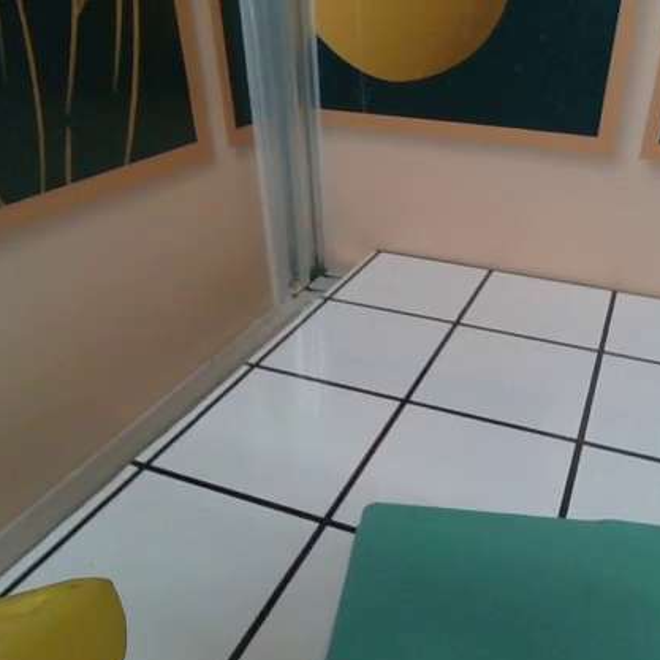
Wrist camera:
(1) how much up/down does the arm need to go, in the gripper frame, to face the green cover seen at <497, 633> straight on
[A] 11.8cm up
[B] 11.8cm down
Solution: B
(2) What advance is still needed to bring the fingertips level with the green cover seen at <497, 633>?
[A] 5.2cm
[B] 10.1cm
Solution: B
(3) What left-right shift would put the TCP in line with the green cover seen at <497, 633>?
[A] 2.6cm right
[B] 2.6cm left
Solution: A
